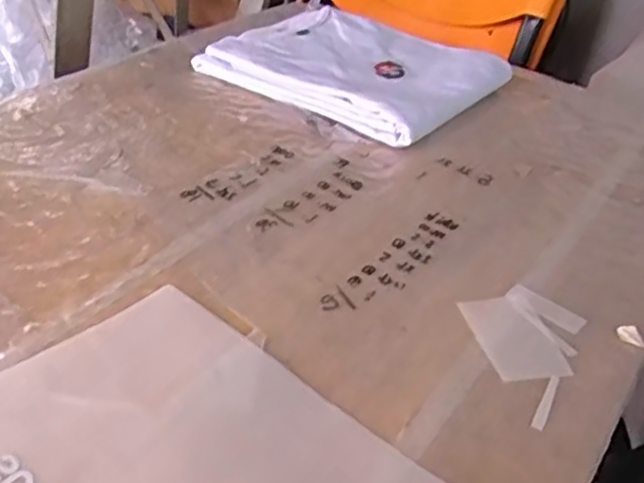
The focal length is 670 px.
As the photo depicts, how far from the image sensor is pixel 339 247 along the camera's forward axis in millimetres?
481

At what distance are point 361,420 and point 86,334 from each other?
0.164 metres

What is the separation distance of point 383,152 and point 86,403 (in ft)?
1.125

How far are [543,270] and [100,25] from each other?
114.8 centimetres

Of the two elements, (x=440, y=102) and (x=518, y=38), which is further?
(x=518, y=38)

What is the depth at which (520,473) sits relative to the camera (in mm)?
339

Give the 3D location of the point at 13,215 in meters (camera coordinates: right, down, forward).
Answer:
(-0.214, -0.018, 0.460)

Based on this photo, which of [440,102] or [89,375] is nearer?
[89,375]

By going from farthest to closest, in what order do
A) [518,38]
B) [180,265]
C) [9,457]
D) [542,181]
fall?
[518,38], [542,181], [180,265], [9,457]

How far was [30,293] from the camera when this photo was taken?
1.338 feet

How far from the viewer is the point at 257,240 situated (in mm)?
479

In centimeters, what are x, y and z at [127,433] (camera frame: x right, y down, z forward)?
(-9.8, 9.7, 33.4)

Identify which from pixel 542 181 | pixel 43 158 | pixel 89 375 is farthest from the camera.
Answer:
pixel 542 181

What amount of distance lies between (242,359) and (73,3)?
0.969 meters

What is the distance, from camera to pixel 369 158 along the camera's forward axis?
58.3 centimetres

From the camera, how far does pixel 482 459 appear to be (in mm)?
344

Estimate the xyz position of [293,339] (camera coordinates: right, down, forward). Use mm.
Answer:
(-17, 59, 402)

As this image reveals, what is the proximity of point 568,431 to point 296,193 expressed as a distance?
0.263 metres

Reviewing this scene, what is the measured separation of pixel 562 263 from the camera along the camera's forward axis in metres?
0.492

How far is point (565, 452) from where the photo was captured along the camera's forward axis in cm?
35.2

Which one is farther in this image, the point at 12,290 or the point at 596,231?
the point at 596,231

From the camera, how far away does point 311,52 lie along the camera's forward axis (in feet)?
2.351

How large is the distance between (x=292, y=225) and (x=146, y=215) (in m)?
0.107
